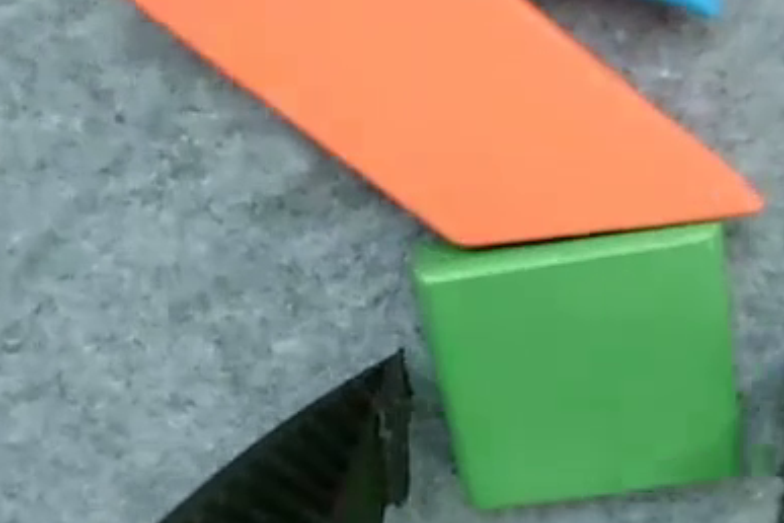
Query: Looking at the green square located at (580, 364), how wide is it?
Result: 3.4 centimeters
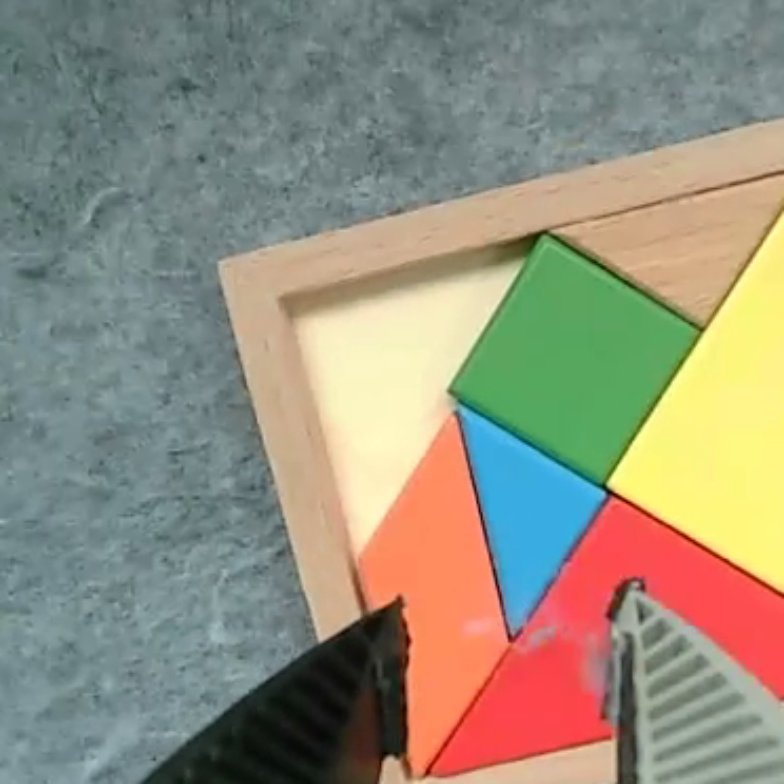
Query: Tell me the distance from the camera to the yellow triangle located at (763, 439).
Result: 18.0 centimeters
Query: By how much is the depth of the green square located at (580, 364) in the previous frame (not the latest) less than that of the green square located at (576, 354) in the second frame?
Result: 7.2 centimeters
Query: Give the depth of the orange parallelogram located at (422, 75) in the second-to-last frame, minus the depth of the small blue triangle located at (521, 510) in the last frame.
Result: -8.8 centimeters
